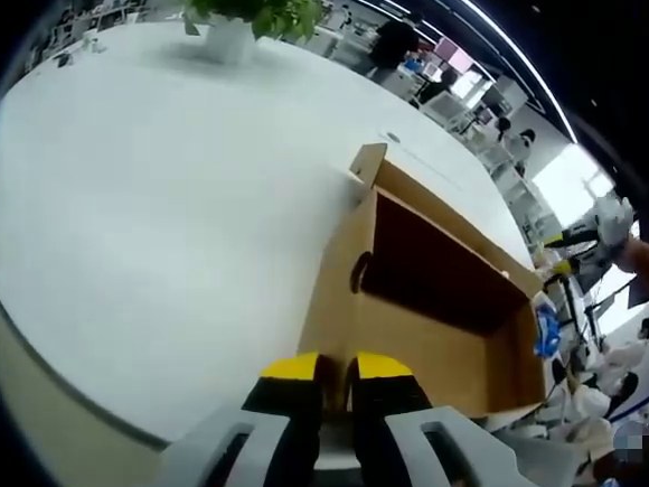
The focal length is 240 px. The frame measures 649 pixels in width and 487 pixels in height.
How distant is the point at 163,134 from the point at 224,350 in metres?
0.27

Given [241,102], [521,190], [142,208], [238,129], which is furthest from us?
[521,190]

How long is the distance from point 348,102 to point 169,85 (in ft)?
1.42

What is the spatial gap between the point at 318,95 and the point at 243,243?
447 millimetres

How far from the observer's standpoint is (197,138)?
0.816ft

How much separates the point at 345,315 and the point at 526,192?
16.688ft

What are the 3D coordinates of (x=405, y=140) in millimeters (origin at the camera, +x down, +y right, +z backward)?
(-272, 209, -552)

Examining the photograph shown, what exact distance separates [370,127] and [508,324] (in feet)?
1.59

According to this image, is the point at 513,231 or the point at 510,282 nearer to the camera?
the point at 510,282

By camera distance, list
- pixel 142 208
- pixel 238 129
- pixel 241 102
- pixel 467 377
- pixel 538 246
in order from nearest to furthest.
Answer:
pixel 142 208 < pixel 467 377 < pixel 238 129 < pixel 241 102 < pixel 538 246

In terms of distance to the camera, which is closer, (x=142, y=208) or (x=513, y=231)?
(x=142, y=208)

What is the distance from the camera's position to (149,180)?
19.0 centimetres

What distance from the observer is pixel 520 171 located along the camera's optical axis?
3176 mm

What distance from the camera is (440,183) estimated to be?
49.7 centimetres

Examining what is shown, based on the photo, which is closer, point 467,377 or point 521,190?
point 467,377

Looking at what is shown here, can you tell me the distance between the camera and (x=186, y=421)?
4.23 inches

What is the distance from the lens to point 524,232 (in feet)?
10.91

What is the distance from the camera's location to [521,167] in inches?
124.30

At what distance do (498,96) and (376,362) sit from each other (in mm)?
4027

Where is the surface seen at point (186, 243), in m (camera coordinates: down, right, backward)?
(-0.001, -0.120, -0.179)

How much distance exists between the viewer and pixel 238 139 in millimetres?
279

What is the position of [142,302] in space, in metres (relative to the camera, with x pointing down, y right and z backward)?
(0.044, -0.140, -0.137)

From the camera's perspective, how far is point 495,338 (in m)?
0.25
